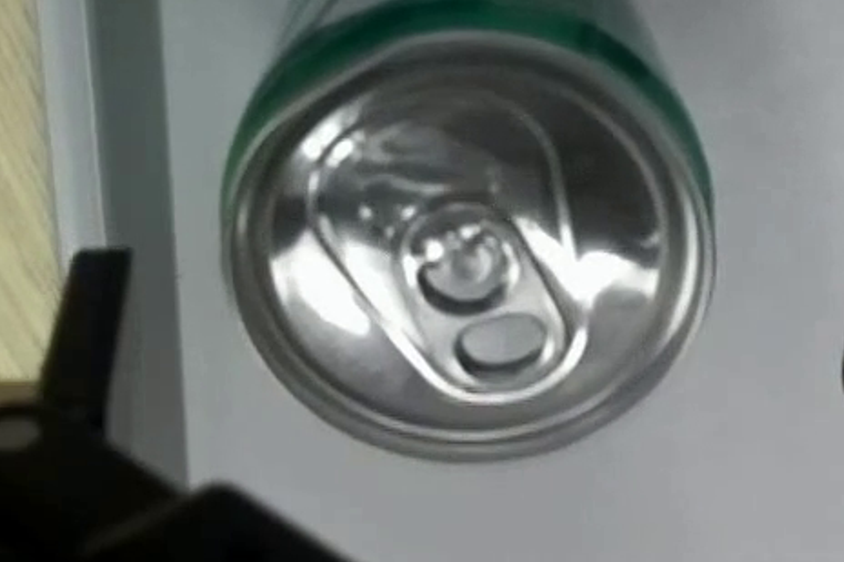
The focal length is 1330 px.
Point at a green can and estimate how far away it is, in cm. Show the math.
Position in the image: (472, 239)
Edges: (231, 284), (660, 69)
Size in pixels = √((660 - 231)² + (284 - 69)²) = 480 px
True size ≈ 5.4 cm
Depth = focal length × true size / size in pixels = 1330 × 5.4 / 480 = 15.0 cm
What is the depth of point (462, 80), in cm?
14.2
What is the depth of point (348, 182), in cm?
14.8
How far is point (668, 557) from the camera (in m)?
0.28
